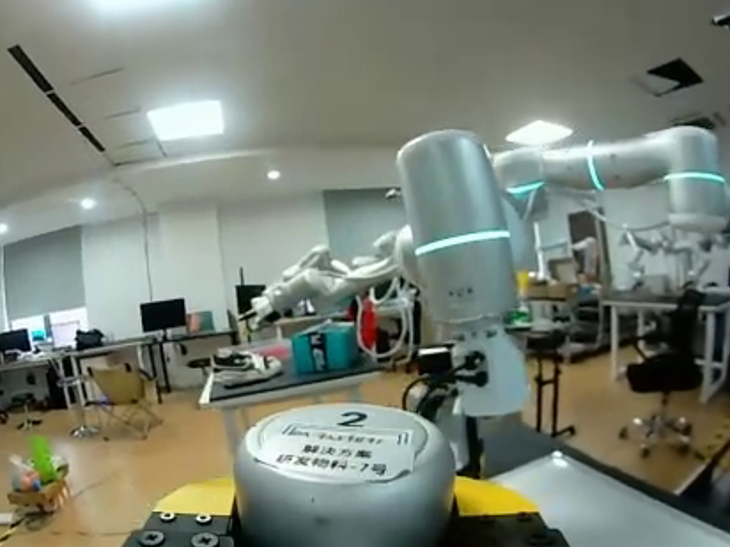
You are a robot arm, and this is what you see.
Checking: how far is the point at (493, 473) from my camera right now? Give it in m. No need to be exact. Tell me briefly.

In camera coordinates, the point at (493, 473) has a depth of 0.5 m.

Checking: how far is the point at (422, 4) from my camera right now? Give it in m. No need to be exact. Tell me briefly.

In camera coordinates, the point at (422, 4) has a depth of 1.8 m.

Checking: how far is the point at (466, 363) from my camera right now? Give it in m. No need to be exact. Tell me briefly.

In camera coordinates, the point at (466, 363) has a depth of 0.3 m.

